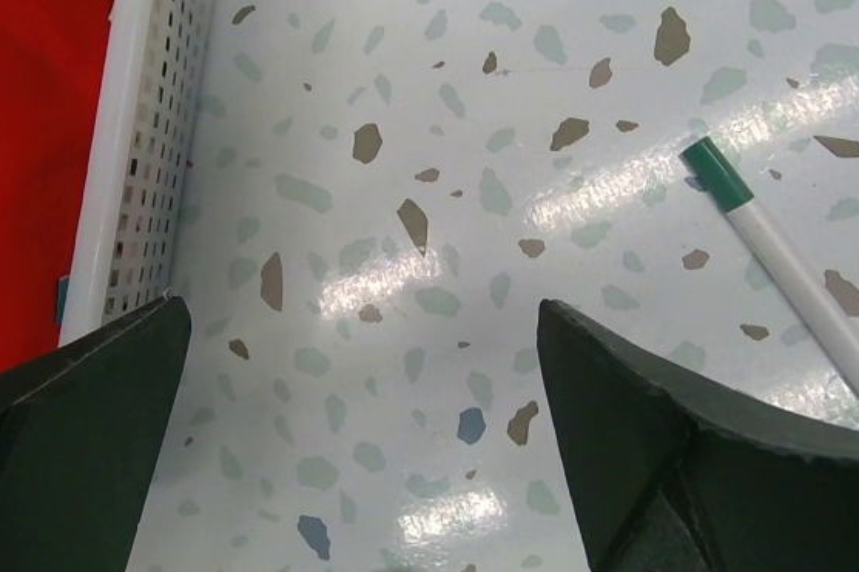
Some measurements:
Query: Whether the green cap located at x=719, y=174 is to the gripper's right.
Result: yep
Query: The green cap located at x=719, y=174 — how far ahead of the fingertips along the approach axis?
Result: ~90 millimetres
